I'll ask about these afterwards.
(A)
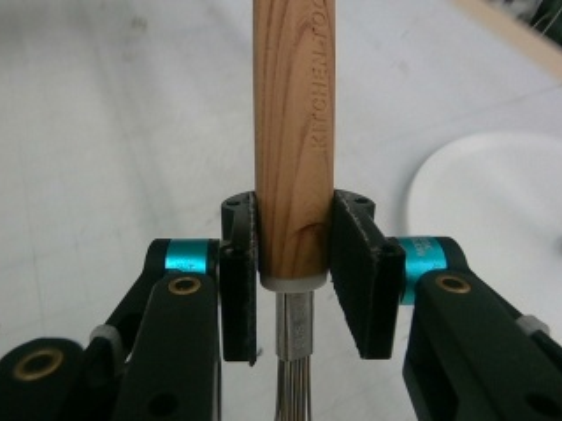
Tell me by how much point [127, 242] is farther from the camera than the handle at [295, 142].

13.4 cm

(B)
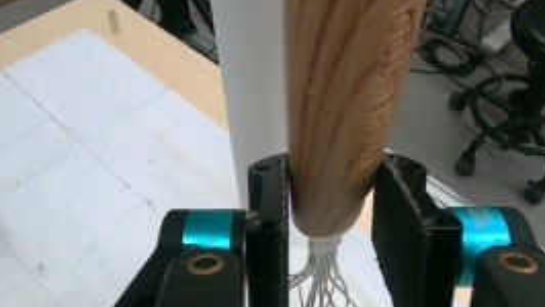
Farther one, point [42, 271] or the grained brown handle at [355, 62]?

point [42, 271]

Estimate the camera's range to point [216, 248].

7.1 cm

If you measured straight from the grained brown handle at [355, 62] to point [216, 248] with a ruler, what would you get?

4.0 cm

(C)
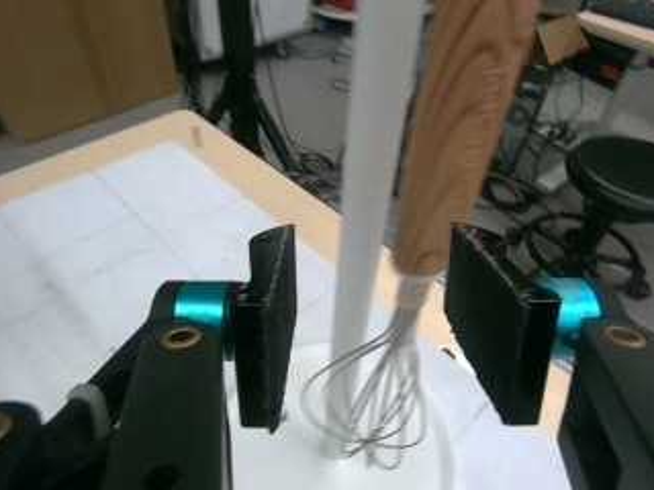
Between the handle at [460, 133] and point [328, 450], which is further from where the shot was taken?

point [328, 450]

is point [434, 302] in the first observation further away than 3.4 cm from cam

yes

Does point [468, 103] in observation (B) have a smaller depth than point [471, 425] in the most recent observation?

no

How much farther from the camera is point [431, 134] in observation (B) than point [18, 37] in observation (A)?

106.4 cm

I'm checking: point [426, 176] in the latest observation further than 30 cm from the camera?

no

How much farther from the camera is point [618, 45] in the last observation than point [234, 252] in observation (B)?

215.4 cm

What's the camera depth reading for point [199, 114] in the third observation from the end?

29.3 cm

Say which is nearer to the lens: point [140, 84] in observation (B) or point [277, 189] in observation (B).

point [277, 189] in observation (B)

